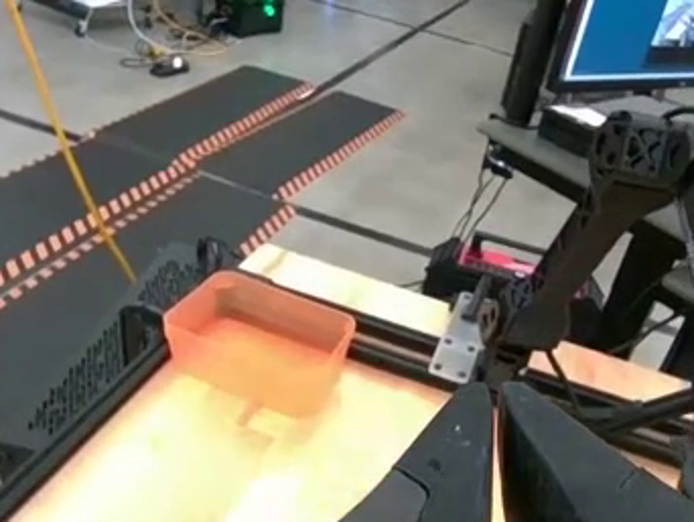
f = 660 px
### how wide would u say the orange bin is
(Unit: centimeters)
13.5 cm.

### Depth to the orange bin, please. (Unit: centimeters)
69.5 cm.

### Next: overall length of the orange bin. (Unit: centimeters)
19.7 cm.

